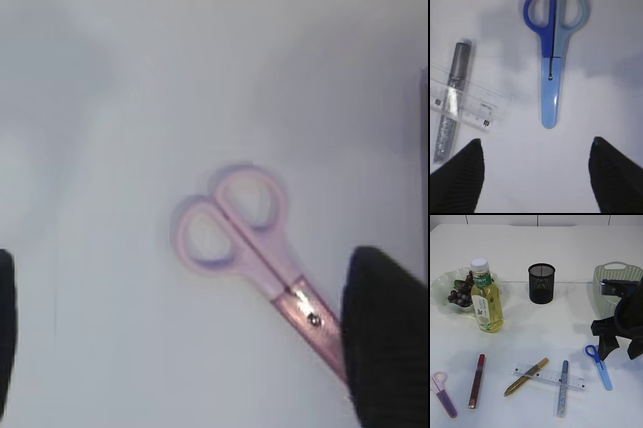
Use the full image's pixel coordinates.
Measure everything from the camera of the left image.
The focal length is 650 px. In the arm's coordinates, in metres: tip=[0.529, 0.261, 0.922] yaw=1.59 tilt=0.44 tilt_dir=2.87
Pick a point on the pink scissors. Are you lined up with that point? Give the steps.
Pink scissors: pixel (256, 249)
Where the gripper would land: (126, 215)
Gap right in the picture ~ 0.056 m
Gap up in the picture ~ -0.014 m
Picture right, in the arm's axes = (cos(yaw), sin(yaw)) = (cos(1.59), sin(1.59)) = (-0.019, 1.000)
Picture up, in the arm's axes = (-sin(yaw), cos(yaw)) = (-1.000, -0.019)
Move = gap right * picture right + gap up * picture up = 0.056 * (-0.019, 1.000) + (-0.014) * (-1.000, -0.019) = (0.013, 0.056) m
Goal = tip + move = (0.529, 0.261) + (0.013, 0.056) = (0.542, 0.317) m
Length of the move = sqrt(0.013**2 + 0.056**2) = 0.057 m
Lined up (within 0.02 m)? 0.057 >= 0.02, so no
